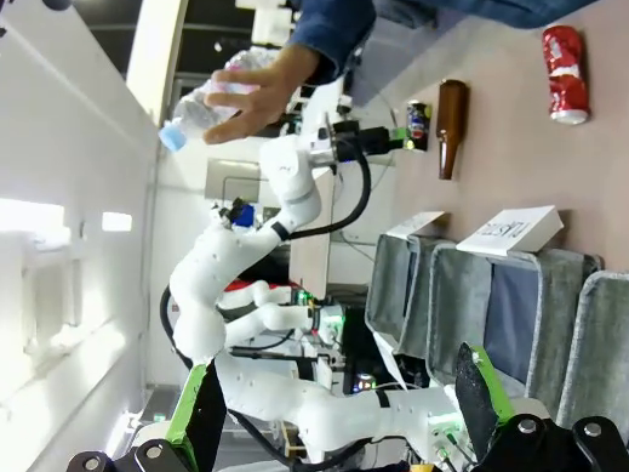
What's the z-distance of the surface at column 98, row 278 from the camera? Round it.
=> 3.5m
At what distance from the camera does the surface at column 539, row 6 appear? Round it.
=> 0.6m
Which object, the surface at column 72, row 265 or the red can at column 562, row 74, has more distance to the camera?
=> the surface at column 72, row 265
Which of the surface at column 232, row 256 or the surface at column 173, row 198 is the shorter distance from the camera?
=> the surface at column 232, row 256
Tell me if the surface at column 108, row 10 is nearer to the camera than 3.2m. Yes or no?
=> no
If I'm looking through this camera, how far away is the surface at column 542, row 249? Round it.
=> 0.5m
